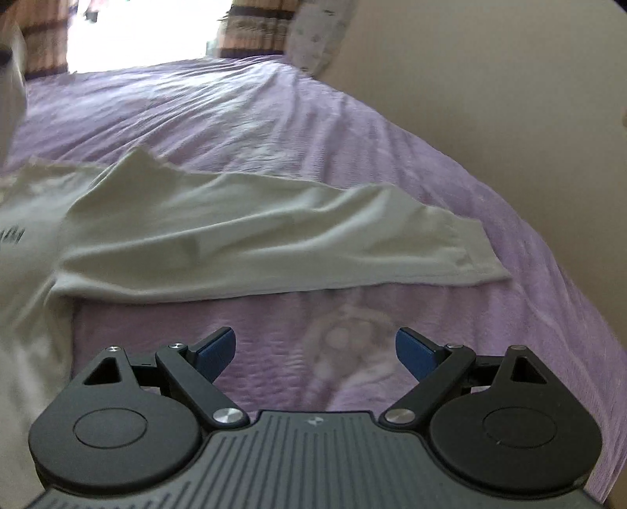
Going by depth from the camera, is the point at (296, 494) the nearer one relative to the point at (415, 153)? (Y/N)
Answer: Y.
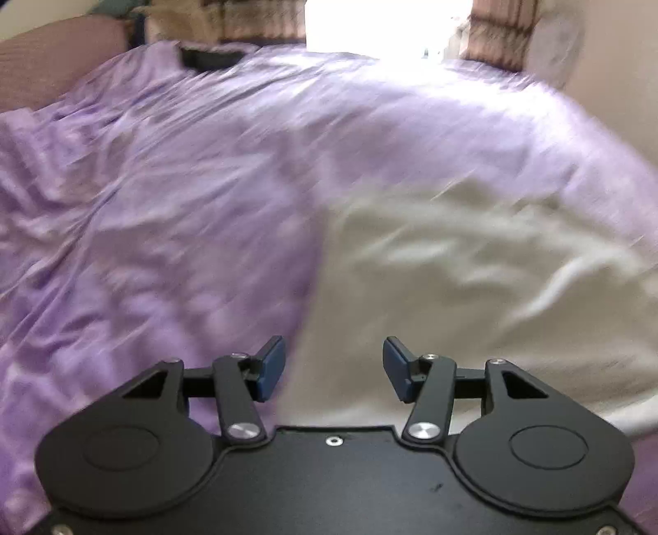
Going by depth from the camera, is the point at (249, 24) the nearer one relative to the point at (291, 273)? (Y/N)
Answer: N.
